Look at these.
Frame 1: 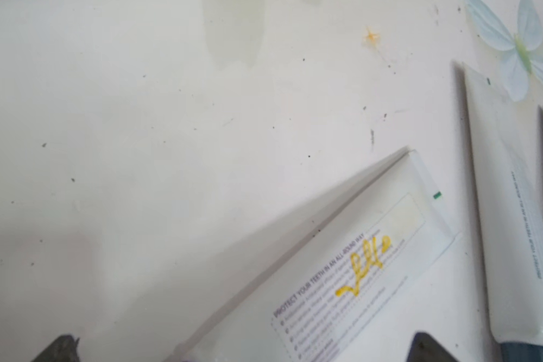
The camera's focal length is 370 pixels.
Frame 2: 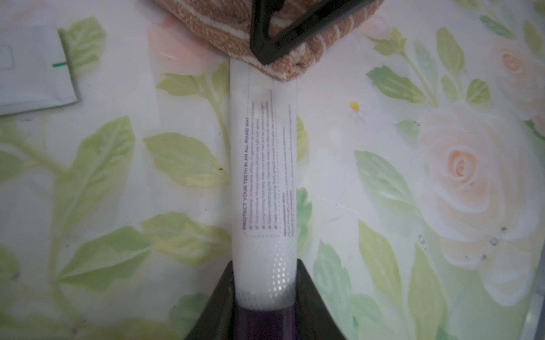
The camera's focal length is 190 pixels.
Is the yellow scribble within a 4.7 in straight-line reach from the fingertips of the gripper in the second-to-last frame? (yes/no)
Yes.
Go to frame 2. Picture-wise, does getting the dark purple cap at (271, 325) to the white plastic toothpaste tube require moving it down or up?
Up.
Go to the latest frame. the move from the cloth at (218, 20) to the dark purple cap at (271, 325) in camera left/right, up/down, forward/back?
1.3 in right, 5.6 in down, 2.0 in back.
